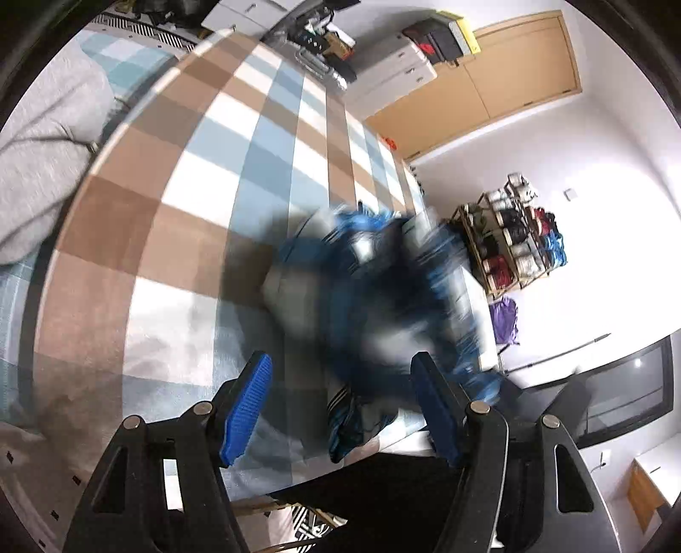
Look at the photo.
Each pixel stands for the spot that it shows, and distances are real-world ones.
Input: How far is pixel [500, 427] from pixel [506, 300]? No need to be exact. Say it as you would aloud.
Output: One hundred seventy-four centimetres
Input: Is it pixel [208, 466] or pixel [549, 220] that's farther from the camera?
Output: Pixel [549, 220]
Input: If I'm looking through this camera, how far away is the shoe rack? No need to be exact. Say it as you would aloud.
Output: One hundred thirty-two centimetres
